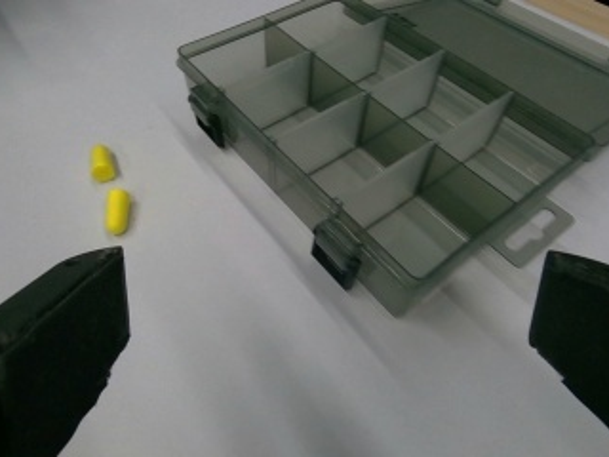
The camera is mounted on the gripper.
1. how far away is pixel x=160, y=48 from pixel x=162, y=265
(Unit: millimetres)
about 197mm
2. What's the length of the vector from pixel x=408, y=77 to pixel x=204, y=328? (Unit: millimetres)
about 178mm
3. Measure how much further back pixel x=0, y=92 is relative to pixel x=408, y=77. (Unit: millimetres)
about 44mm
